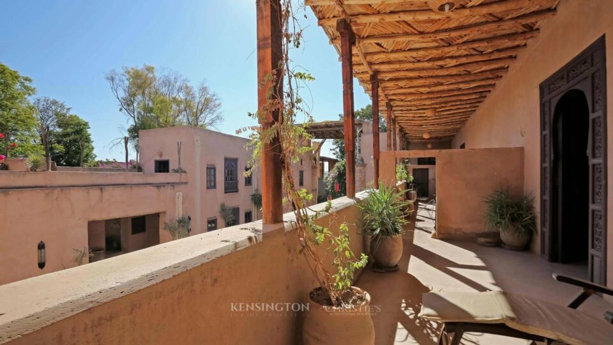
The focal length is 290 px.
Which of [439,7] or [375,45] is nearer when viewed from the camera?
[439,7]

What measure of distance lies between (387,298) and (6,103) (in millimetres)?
21232

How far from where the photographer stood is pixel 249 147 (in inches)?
68.7

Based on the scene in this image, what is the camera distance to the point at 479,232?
5125 millimetres

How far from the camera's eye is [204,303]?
1.08m

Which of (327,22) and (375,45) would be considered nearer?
(327,22)

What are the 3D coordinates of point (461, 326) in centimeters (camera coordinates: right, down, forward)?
(89, 88, 168)

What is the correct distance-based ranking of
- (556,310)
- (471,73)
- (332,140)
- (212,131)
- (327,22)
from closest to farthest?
(556,310), (327,22), (471,73), (212,131), (332,140)

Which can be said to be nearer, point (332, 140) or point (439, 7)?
point (439, 7)

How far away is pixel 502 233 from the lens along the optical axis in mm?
4645

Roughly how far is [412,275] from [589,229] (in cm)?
181

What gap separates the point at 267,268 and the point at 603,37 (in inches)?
140

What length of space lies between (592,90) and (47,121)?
95.1 ft

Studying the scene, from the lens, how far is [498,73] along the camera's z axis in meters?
5.46

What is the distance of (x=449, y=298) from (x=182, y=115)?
23.3 meters

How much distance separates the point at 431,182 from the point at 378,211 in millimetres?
12826

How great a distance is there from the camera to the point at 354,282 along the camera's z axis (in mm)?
3080

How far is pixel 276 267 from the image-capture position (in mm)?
1626

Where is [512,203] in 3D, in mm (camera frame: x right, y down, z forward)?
(3220, 484, 4574)

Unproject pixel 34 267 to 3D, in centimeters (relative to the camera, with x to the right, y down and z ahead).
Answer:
(-678, 237, 730)

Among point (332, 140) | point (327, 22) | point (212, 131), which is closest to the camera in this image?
point (327, 22)

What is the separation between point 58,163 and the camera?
21.3 m

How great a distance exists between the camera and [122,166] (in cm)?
1869
